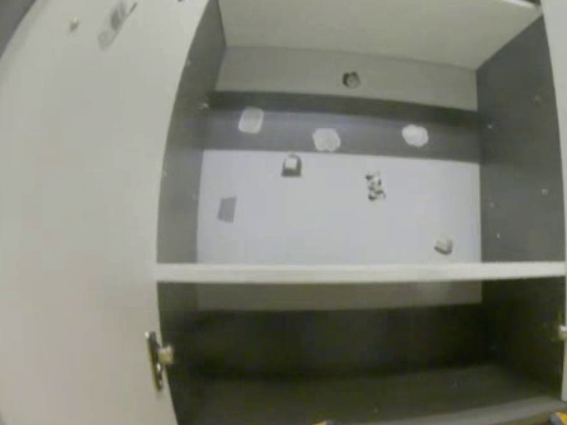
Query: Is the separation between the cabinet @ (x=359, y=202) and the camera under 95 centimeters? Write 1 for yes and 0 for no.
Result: 1
